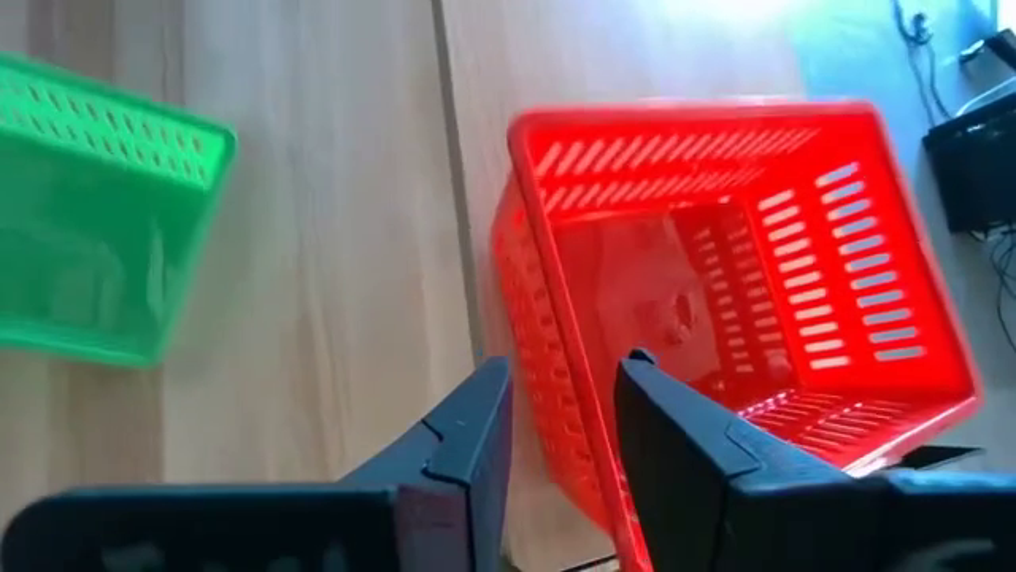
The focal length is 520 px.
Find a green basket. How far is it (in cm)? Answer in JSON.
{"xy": [115, 166], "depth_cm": 26.3}
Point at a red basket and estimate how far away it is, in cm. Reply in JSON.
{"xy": [707, 228], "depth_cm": 21.7}
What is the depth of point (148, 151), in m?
0.255
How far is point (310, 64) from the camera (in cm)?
32.0
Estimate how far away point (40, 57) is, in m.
0.262
